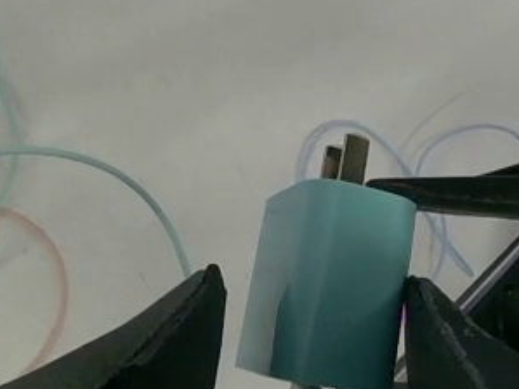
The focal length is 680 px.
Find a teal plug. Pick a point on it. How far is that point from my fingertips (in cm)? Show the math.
Where the fingertips would meet: at (312, 288), depth ≈ 14.9 cm
Teal plug: at (323, 294), depth ≈ 13.8 cm
Ahead = object depth − fingertip depth = 13.8 − 14.9 = -1.1 cm
Right of the fingertips ≈ 0.3 cm
Down from the fingertips ≈ 0.0 cm
Total distance = √(ahead² + right² + down²) = √((-1.1)² + 0.3² + 0.0²) = 1.1 cm
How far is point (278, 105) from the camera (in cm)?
49.7
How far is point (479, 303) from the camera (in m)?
0.604
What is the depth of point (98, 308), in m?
0.415
